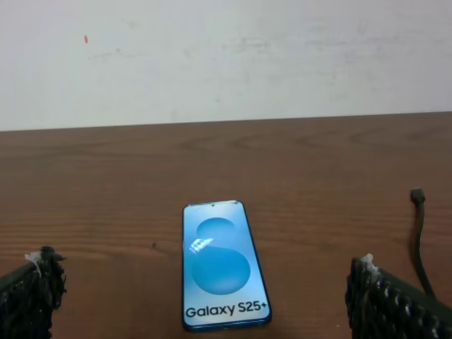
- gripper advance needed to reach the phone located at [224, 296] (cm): 11.9
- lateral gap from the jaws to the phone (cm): right: 1.6
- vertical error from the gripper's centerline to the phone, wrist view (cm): down: 14.3
